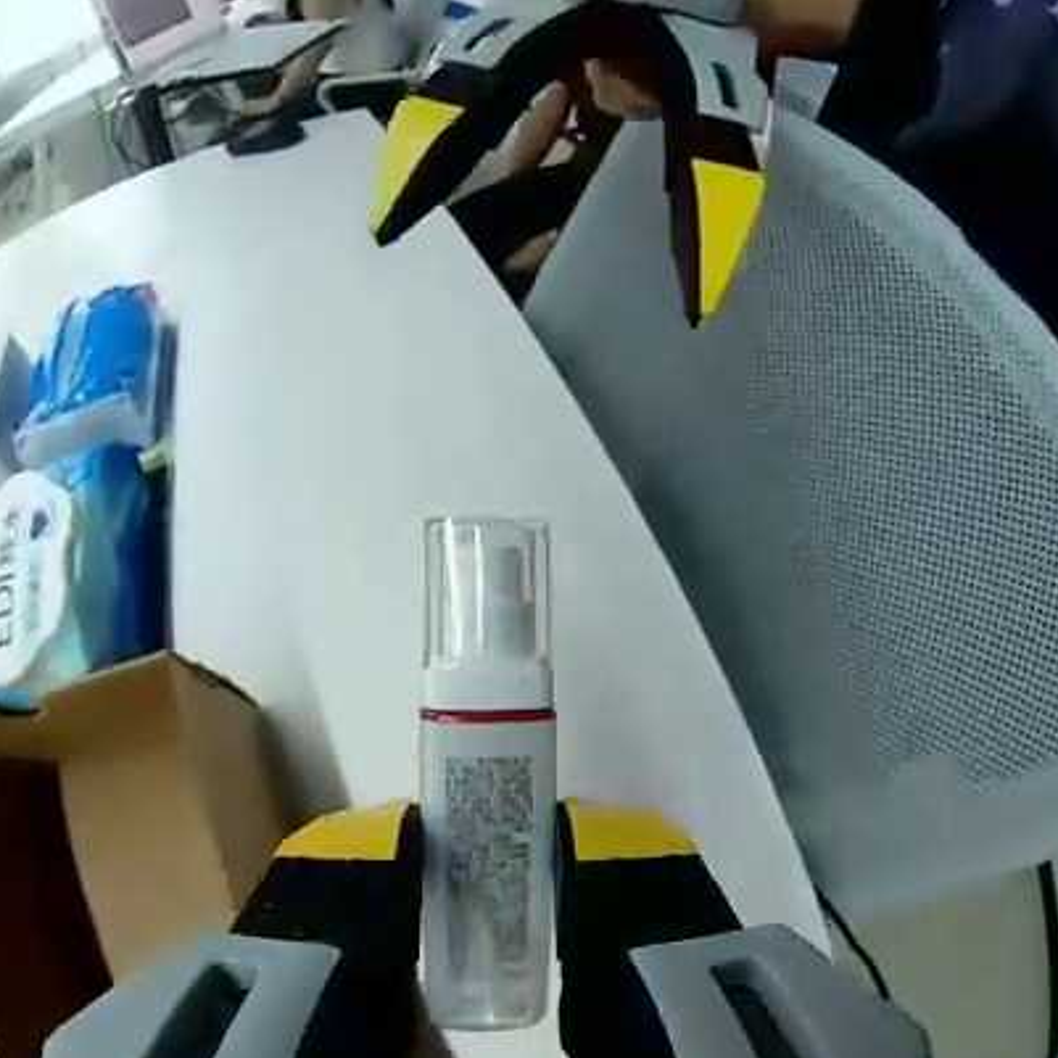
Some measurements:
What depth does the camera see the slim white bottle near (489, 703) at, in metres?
0.106m

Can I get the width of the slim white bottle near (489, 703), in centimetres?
2.7cm

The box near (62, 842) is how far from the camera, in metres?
0.204m

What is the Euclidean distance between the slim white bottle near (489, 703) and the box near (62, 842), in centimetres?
26.7cm

